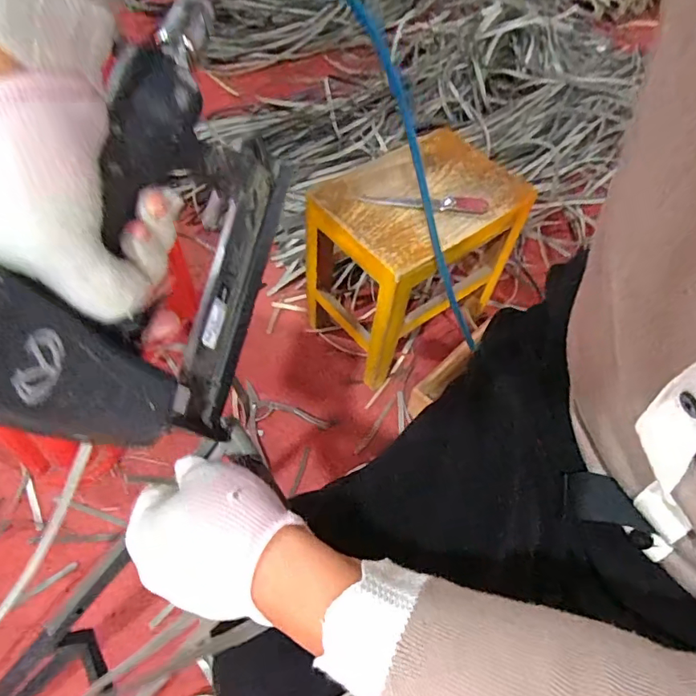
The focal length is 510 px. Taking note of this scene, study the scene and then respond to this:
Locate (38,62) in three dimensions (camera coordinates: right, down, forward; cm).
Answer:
(-11.7, -10.5, 20.6)

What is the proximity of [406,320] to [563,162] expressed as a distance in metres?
0.792

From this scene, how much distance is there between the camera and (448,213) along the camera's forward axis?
0.740 metres

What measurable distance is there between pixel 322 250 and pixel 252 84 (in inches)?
32.54

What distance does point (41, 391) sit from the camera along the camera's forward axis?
0.202 metres

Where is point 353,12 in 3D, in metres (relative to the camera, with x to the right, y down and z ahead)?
(0.013, -0.971, 1.664)

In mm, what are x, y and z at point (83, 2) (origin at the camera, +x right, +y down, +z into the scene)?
(-105, -133, 220)

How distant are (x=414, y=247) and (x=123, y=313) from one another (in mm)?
516

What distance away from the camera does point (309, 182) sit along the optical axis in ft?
3.678

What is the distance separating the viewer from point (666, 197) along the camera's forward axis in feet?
0.663

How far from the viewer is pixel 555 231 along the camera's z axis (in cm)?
117.4

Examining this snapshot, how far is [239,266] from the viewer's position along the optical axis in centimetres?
33.0

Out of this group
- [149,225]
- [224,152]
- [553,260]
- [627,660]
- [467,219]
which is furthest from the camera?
[553,260]

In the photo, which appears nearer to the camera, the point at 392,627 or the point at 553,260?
the point at 392,627

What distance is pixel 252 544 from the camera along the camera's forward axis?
0.226 meters

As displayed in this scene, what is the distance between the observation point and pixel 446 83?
51.71 inches

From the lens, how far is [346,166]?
3.855 feet

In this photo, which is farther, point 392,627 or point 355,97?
point 355,97

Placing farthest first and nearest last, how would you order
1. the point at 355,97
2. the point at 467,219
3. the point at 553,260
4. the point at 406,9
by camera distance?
the point at 406,9 > the point at 355,97 > the point at 553,260 > the point at 467,219

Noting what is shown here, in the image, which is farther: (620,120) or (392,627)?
(620,120)

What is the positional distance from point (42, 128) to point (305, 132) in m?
1.111

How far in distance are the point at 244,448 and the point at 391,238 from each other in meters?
0.460
